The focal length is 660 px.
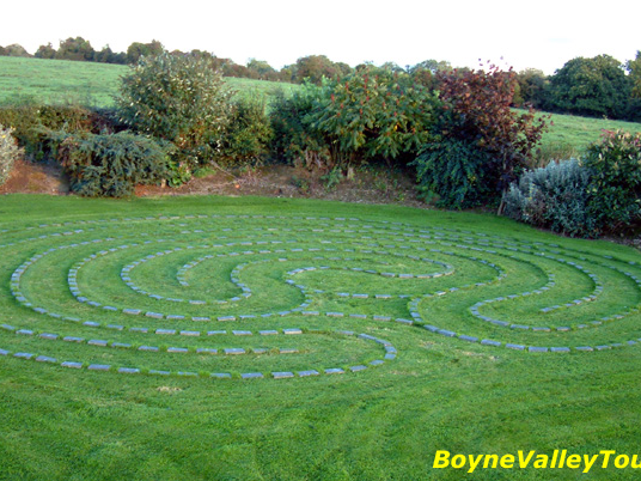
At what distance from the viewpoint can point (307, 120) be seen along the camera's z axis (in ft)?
55.1

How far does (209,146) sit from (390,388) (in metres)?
12.5

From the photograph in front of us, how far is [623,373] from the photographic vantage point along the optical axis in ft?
20.4

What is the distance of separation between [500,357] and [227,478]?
11.0 ft

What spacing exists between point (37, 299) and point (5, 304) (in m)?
0.36

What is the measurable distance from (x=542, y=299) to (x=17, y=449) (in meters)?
6.57

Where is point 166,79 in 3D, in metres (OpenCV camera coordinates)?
(-3.72, -3.89, 15.93)

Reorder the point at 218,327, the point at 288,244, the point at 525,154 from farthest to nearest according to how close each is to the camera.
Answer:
1. the point at 525,154
2. the point at 288,244
3. the point at 218,327

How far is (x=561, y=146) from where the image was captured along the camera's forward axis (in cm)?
1742

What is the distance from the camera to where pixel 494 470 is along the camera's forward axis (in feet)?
14.5

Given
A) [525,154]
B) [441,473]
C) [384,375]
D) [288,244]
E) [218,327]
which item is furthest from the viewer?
[525,154]

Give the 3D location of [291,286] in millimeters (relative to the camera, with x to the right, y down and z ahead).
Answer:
(-392, 612, 8827)

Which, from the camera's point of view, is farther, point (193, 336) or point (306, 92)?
point (306, 92)

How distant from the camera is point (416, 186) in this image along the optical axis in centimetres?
1662

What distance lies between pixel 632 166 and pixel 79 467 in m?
11.8

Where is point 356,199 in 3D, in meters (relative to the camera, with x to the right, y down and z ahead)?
(0.88, -1.00, 16.20)

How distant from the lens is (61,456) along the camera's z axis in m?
4.27

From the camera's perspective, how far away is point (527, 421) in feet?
16.8

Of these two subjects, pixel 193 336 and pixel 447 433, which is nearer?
pixel 447 433

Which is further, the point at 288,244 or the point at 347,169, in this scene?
the point at 347,169

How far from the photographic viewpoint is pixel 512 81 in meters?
15.3

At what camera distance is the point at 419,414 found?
514 centimetres

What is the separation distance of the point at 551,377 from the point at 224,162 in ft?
42.0
